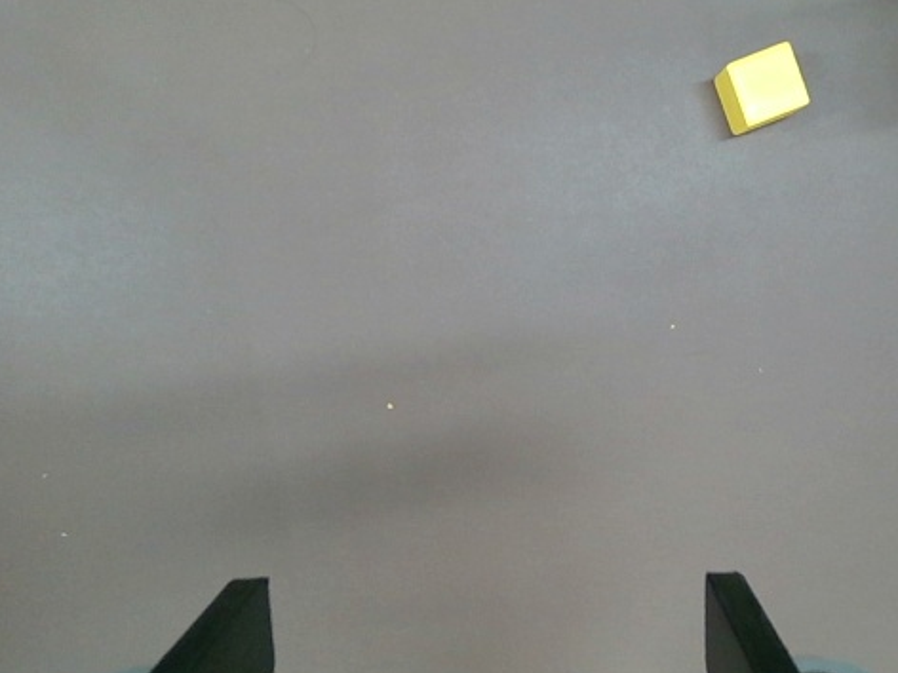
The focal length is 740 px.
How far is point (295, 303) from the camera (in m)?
0.617
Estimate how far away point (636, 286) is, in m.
0.608
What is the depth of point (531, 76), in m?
0.592
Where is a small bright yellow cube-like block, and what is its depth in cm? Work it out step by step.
Location: (763, 90)
Edge pixels: (722, 104), (800, 73)
Size in pixels = √((800 - 722)² + (104 - 73)²) = 84 px
Physical size ≈ 6.0 cm
Depth = focal length × physical size / size in pixels = 740 × 6.0 / 84 = 52.9 cm
